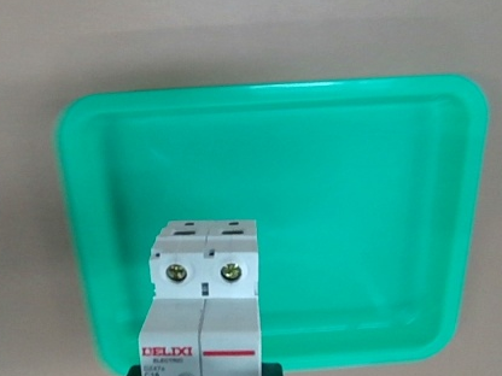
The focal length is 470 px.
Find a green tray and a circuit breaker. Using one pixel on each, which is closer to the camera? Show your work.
Green tray: pixel (378, 229), depth ≈ 41.6 cm
Circuit breaker: pixel (203, 338), depth ≈ 13.4 cm
Comparison: 13.4 < 41.6
Closer to the camera: circuit breaker
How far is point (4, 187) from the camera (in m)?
0.391
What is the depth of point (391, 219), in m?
0.413
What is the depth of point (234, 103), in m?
0.351
